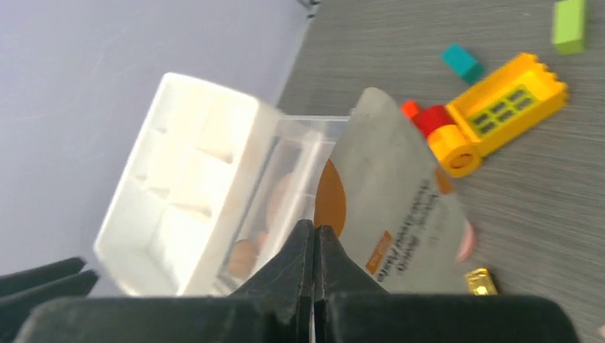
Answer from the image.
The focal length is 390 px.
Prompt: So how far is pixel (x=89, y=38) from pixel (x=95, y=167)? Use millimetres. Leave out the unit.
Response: 210

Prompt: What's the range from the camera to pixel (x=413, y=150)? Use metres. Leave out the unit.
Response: 0.18

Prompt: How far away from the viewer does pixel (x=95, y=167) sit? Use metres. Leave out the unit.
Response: 0.68

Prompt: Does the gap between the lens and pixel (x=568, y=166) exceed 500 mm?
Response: nope

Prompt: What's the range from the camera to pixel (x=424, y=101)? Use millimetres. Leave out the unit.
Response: 515

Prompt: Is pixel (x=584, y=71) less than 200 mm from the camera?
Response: nope

